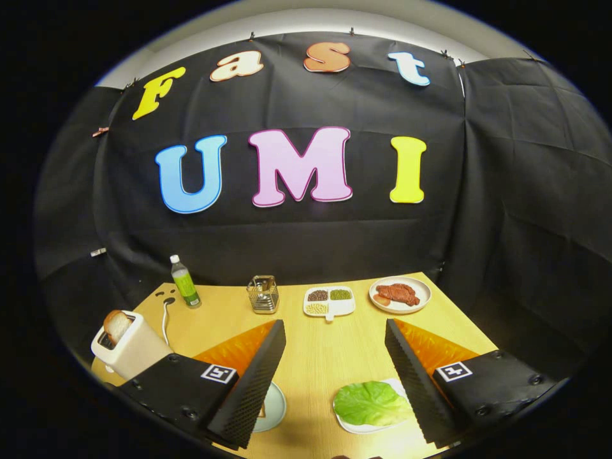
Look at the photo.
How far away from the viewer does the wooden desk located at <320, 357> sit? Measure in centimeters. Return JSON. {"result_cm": 39.8}
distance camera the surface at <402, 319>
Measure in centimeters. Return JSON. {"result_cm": 49.8}
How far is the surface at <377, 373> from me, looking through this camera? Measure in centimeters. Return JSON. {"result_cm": 32.2}
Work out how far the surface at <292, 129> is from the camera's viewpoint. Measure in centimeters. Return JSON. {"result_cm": 67.2}
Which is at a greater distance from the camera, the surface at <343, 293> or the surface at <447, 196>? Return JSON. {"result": "surface at <447, 196>"}
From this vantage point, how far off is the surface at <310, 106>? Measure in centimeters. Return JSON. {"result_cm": 64.7}
